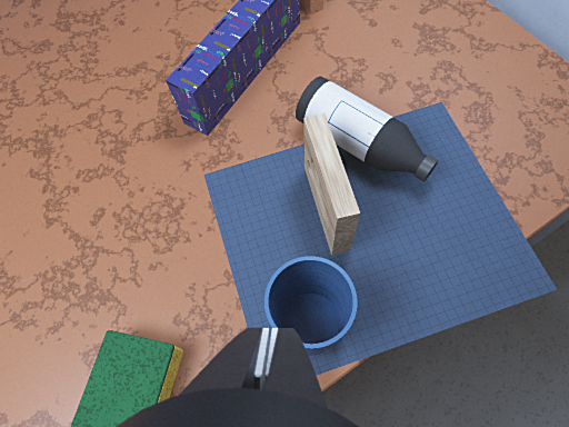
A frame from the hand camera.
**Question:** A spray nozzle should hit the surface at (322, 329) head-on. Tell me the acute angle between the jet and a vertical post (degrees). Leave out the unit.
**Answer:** 0

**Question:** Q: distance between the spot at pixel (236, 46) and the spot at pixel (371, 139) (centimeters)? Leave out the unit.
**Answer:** 21

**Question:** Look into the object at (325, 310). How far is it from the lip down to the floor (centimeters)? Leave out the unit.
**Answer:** 10

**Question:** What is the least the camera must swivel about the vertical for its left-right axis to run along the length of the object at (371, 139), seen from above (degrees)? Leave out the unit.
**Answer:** 39

